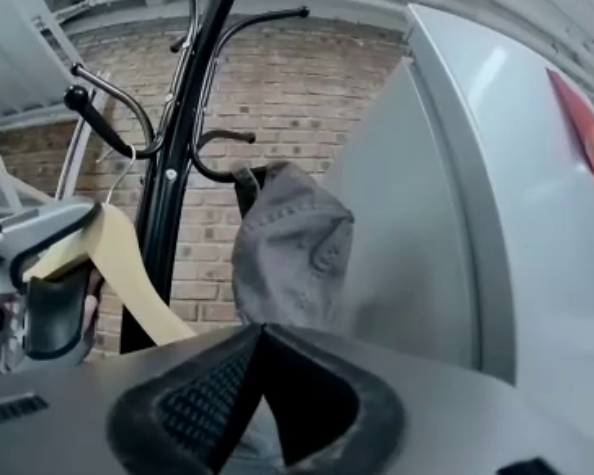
Measured from the camera, is point (x=454, y=118) farther than point (x=338, y=159)? Yes or no? -> No.
Kindly provide the distance between point (x=364, y=13) and point (x=483, y=266). -> 151 centimeters.
What is the distance between point (x=454, y=118) and point (x=279, y=178), measured point to point? -> 18 centimeters.
